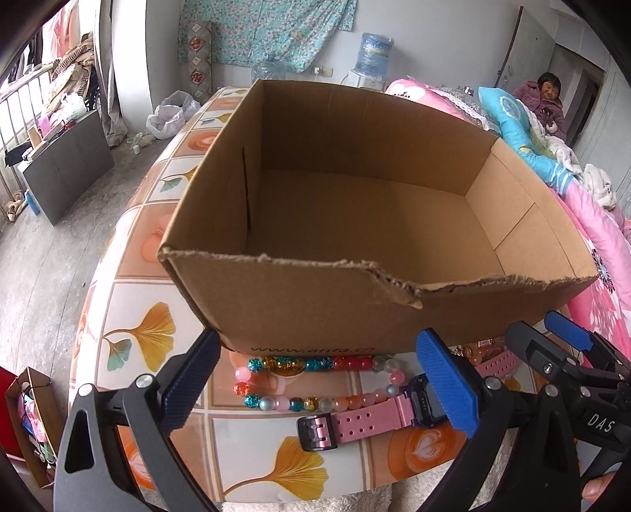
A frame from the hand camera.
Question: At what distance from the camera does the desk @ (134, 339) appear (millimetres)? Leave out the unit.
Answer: 140

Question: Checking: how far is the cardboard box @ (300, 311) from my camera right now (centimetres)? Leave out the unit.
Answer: 8.9

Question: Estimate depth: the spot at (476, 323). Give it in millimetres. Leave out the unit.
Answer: 119

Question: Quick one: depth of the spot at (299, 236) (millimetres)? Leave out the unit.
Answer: 216

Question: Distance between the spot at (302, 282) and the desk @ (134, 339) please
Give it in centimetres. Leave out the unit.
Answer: 15.8

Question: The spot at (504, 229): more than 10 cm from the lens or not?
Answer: yes

